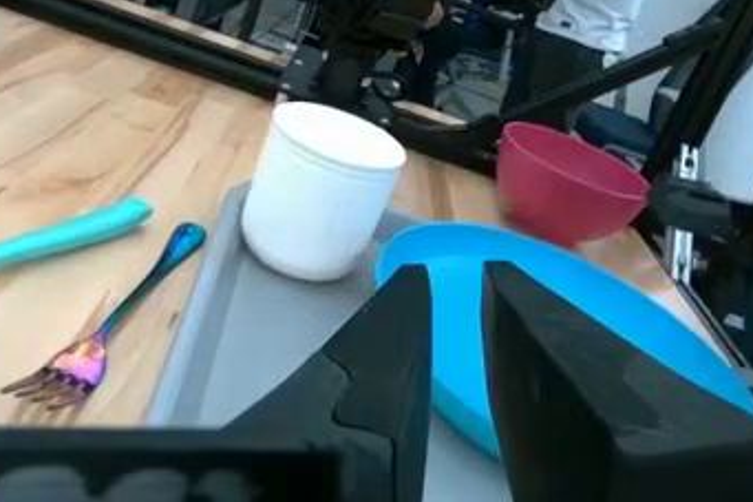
1. Is the tool center point of the end effector to the right of the tray at pixel (263, 317)?
[a] Yes
[b] No
a
2. If the robot picked up the tray at pixel (263, 317) and carried it over to the cup, would it move up or down in the image?
[a] up
[b] down
a
3. Quick question: if the gripper goes left, does it move toward the cup?
[a] No
[b] Yes
b
4. After the gripper moves 0.2 meters in its pointing direction, are the fingertips beyond the point level with the cup?
[a] No
[b] Yes
a
